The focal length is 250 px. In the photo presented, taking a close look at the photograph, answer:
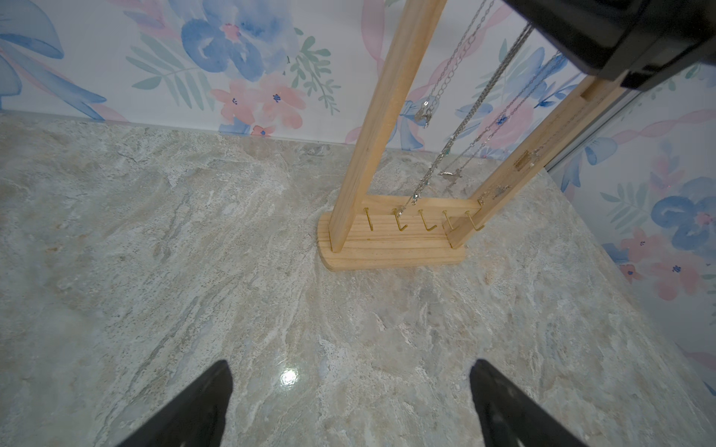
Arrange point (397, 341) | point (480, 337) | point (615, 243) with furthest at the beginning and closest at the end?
1. point (615, 243)
2. point (480, 337)
3. point (397, 341)

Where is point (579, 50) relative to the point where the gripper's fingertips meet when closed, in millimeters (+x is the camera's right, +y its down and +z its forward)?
(124, -141, 41)

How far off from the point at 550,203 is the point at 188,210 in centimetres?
74.2

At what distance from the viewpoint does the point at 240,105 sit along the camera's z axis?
41.7 cm

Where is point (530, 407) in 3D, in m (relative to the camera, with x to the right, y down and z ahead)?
(0.048, 0.046, 0.068)

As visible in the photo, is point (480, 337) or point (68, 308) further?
point (480, 337)

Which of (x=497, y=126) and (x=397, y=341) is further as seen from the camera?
(x=497, y=126)

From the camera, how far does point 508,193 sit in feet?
1.072

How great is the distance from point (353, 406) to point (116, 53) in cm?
50.8

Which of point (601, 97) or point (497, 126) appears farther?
point (497, 126)

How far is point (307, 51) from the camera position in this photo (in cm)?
37.6

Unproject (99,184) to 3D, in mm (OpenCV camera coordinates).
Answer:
(-325, -52, 320)

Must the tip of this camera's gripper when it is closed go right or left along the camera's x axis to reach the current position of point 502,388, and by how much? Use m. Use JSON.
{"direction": "right", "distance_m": 0.045}

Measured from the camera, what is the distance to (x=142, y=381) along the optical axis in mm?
237

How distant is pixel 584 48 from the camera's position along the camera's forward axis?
135mm

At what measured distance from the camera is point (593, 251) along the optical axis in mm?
548

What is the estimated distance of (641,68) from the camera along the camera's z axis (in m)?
0.121

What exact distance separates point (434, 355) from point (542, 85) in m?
0.554

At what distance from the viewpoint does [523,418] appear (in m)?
0.066

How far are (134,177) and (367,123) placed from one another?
32.6cm

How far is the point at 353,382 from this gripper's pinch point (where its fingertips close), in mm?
224

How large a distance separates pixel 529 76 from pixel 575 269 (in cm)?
37.1

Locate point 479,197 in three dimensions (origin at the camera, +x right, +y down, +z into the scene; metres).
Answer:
(0.186, -0.041, 0.368)

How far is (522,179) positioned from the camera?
31.0cm

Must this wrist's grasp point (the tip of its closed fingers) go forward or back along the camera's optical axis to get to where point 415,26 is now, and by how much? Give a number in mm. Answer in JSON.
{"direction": "forward", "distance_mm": 70}

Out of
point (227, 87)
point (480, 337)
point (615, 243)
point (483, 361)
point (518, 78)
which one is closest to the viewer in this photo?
point (483, 361)

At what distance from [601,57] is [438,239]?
30.7cm
